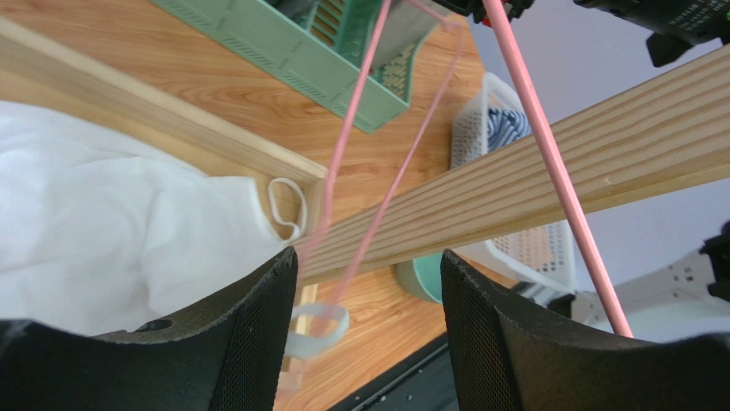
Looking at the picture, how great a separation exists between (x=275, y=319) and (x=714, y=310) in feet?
1.503

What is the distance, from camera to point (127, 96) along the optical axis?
12.76 inches

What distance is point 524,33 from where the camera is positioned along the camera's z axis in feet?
2.766

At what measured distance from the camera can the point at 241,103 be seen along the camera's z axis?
1.458 ft

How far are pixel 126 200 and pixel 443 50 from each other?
2.225 ft

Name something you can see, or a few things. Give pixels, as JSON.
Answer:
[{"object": "thin pink hanger wire", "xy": [389, 191]}]

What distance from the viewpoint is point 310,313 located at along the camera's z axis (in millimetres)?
359

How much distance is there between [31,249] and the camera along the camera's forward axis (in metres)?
0.268

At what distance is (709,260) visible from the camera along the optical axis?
373mm

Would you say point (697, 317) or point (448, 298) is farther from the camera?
point (697, 317)

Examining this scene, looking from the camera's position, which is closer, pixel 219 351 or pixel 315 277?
pixel 219 351

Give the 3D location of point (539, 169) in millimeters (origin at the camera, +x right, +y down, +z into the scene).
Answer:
(82, -19, 179)

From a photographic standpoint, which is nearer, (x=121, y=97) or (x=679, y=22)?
(x=679, y=22)

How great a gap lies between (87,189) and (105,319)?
11.4 centimetres

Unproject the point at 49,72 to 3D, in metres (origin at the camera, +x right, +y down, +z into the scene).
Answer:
(-0.268, -0.114, 0.306)

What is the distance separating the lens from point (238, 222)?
380 mm

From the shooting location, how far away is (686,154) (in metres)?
0.134

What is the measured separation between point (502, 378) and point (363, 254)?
0.653ft
